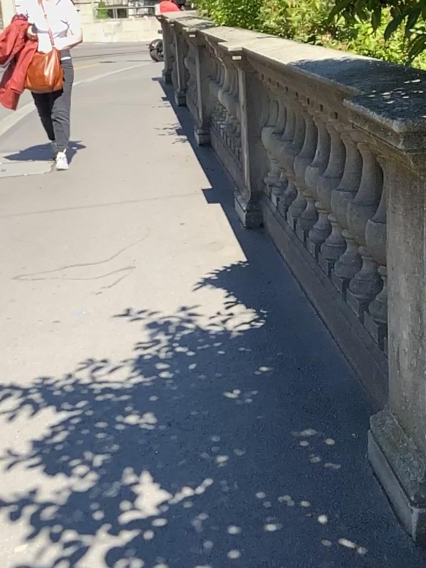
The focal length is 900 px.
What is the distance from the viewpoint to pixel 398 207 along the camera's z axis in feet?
7.18

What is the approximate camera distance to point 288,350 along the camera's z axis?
11.4ft

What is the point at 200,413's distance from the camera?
3013 mm

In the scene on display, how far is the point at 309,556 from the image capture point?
2.22 meters

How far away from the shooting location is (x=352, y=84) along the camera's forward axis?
8.57 feet

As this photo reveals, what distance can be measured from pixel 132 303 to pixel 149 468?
1.52m

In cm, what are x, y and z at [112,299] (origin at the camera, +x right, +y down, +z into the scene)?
(-47, 7, 422)

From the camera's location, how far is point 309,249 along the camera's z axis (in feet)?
12.9

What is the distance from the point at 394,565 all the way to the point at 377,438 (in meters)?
0.39

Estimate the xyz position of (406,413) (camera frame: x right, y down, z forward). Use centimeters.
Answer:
(49, 33, 228)

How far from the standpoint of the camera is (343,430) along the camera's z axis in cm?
283

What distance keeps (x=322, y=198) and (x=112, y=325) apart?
106 centimetres

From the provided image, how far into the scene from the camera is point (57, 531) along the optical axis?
2.43 meters

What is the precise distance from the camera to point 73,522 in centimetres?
246

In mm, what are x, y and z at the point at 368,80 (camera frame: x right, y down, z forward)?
(446, -582, 2534)
